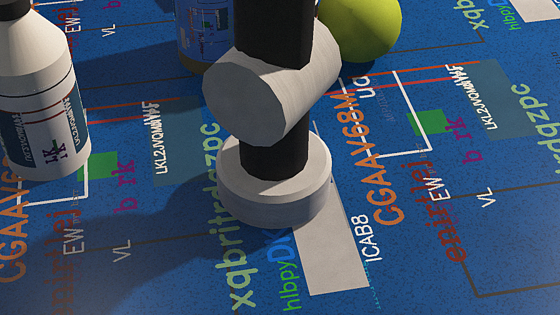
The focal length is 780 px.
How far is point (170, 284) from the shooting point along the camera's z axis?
1.756 feet

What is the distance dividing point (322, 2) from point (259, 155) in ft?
0.673

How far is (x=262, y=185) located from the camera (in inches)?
21.79

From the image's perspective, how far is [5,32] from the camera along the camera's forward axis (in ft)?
1.731

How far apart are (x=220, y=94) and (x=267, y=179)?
0.082m

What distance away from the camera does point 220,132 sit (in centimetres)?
64.5

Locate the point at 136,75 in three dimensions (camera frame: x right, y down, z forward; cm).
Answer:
(-12.8, -7.4, 69.9)

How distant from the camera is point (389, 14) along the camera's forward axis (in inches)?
26.33

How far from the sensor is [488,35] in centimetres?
74.2

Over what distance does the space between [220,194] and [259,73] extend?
132 mm

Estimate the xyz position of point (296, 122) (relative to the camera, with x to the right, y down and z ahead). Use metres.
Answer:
(0.011, -0.023, 0.508)

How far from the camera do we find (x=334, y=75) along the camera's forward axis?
52.9cm

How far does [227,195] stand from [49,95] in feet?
0.476

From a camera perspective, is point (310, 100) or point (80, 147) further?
point (80, 147)

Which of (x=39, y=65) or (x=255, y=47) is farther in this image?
(x=39, y=65)

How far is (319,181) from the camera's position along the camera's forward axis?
0.558 metres

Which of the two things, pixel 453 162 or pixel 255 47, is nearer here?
pixel 255 47

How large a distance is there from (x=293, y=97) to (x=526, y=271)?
208mm

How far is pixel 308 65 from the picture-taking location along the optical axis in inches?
19.67

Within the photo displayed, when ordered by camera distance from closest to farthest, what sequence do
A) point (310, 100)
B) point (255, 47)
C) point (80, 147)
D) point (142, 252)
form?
1. point (255, 47)
2. point (310, 100)
3. point (142, 252)
4. point (80, 147)

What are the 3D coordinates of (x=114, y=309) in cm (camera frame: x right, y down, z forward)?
(-11.1, 10.1, 52.1)

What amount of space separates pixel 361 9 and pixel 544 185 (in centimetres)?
20.8

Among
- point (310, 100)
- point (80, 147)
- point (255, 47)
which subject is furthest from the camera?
point (80, 147)
